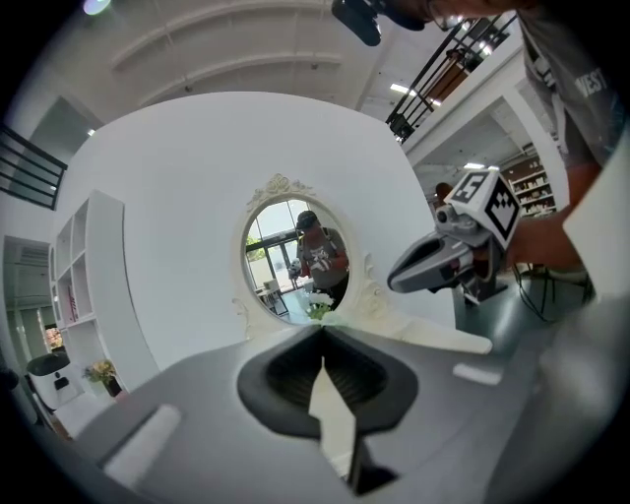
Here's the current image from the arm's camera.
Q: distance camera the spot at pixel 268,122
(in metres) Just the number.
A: 0.671
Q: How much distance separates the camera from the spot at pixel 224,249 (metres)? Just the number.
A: 0.558
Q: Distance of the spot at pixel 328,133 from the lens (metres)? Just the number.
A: 0.738
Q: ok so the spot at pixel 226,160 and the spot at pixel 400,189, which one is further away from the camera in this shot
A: spot at pixel 400,189
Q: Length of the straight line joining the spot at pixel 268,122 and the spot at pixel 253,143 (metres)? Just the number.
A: 0.189
